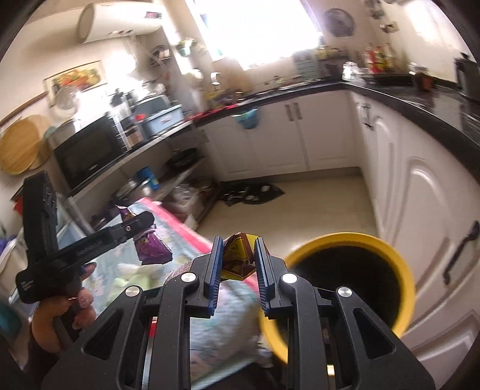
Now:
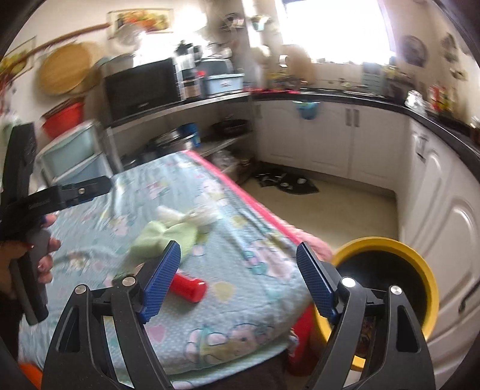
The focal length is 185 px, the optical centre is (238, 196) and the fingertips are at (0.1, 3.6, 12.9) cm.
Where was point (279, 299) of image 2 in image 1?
[214, 325]
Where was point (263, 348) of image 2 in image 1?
[219, 367]
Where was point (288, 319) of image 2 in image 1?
[230, 340]
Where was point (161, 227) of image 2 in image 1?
[123, 281]
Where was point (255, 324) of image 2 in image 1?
[198, 349]
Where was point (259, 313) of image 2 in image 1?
[199, 340]
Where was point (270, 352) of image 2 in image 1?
[231, 369]
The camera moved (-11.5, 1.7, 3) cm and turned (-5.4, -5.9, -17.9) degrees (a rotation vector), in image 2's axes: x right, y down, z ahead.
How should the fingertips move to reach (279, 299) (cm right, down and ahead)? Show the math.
In image 1: (214, 325)
Lens distortion: too large to triangulate
Estimated depth ≈ 20.5 cm
Right of the camera ≈ 5.2 cm
Down from the camera ≈ 13.0 cm
From the fingertips = (right, down, depth) - fingertips = (5.2, 13.0, 20.5) - (0.1, 3.6, 12.9) = (5.1, 9.4, 7.6) cm
Would the fingertips close on that exact spot? no
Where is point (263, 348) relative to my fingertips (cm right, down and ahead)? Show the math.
In image 1: (219, 367)
Lens distortion: too large to triangulate
Estimated depth ≈ 18.6 cm
Right of the camera ≈ 3.4 cm
Down from the camera ≈ 20.7 cm
From the fingertips = (right, down, depth) - fingertips = (3.4, 20.7, 18.6) - (0.1, 3.6, 12.9) = (3.3, 17.1, 5.7) cm
Would the fingertips close on that exact spot? no
